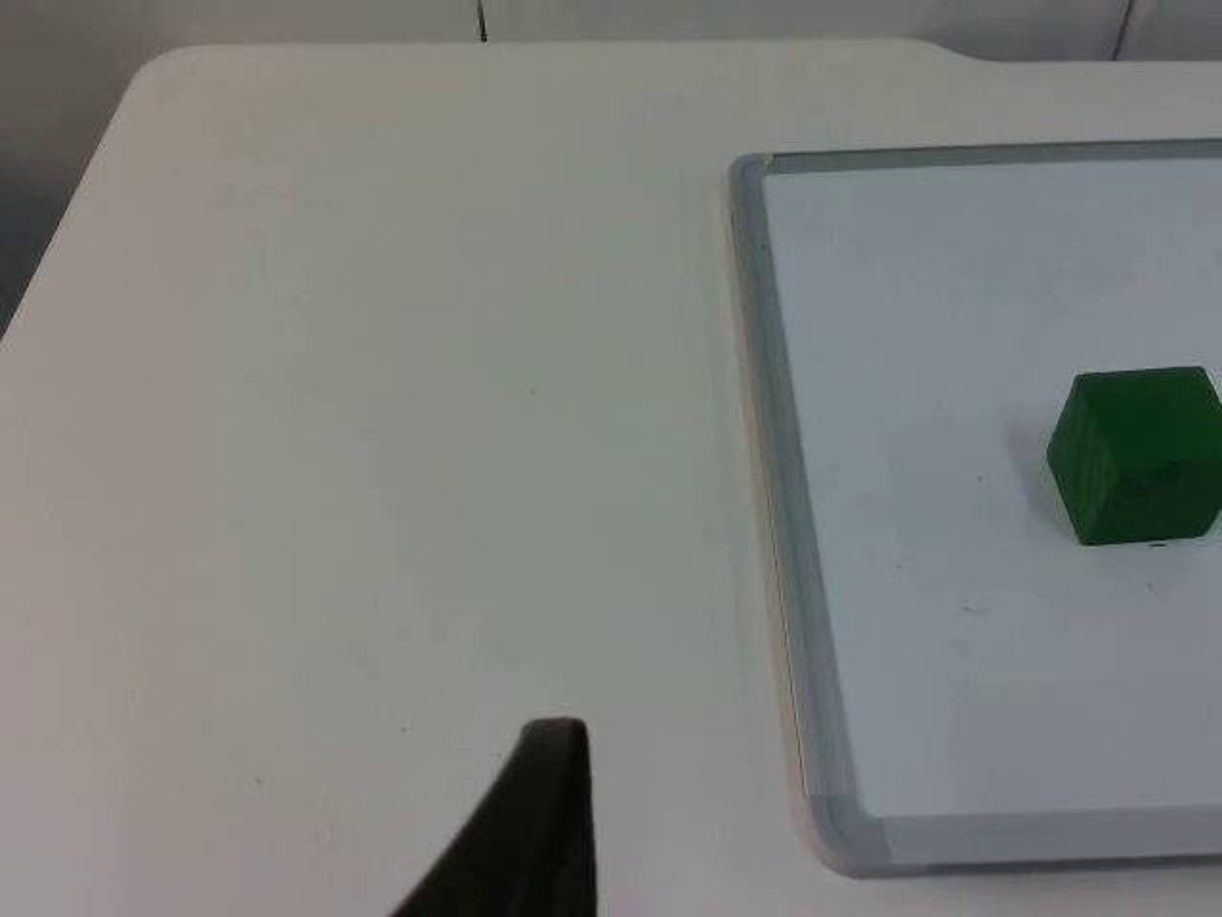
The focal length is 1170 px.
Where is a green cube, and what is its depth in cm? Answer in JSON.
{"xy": [1138, 455], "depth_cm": 42.4}
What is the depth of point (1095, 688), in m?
0.424
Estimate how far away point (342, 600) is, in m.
0.452
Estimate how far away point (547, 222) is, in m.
0.601
